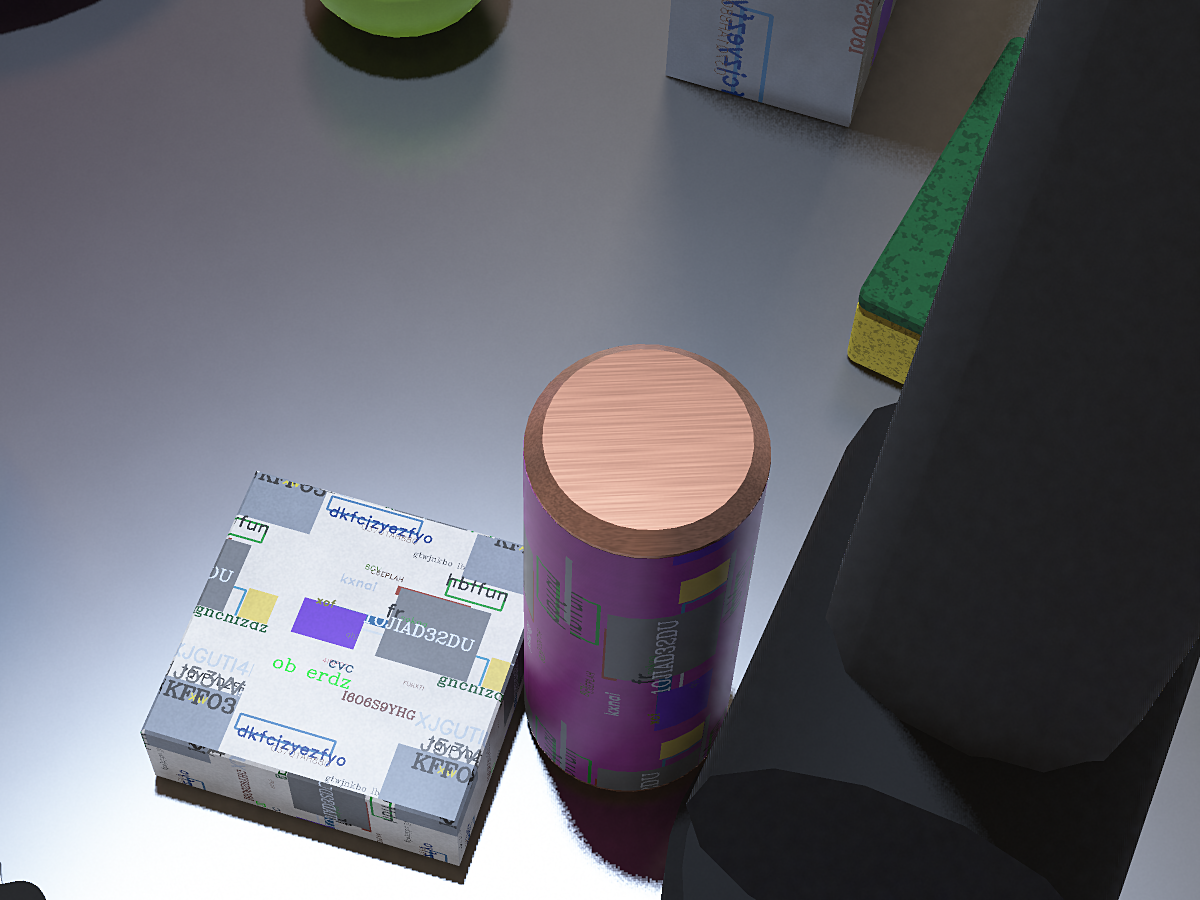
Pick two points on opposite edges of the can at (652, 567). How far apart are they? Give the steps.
Real size ≈ 5.1 cm
Endpoints: (524, 567), (752, 567)
Size in pixels = 752 - 524 = 228 px
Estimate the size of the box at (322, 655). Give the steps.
Real size ≈ 8.5 cm
Endpoints: (192, 616), (513, 712)
Size in pixels = √((513 - 192)² + (712 - 616)²) = 335 px
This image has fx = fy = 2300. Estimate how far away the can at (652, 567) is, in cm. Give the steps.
Depth = focal length · real size / size in pixels = 2300 · 5.1 / 228 = 51.4 cm
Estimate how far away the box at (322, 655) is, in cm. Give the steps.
Depth = focal length · real size / size in pixels = 2300 · 8.5 / 335 = 58.4 cm
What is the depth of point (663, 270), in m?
0.674
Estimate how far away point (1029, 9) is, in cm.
73.0
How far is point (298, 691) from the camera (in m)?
0.570
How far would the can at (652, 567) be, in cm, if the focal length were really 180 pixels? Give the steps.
Depth = focal length · real size / size in pixels = 180 · 5.1 / 228 = 4.0 cm
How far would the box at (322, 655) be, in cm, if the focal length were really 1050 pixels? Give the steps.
Depth = focal length · real size / size in pixels = 1050 · 8.5 / 335 = 26.6 cm
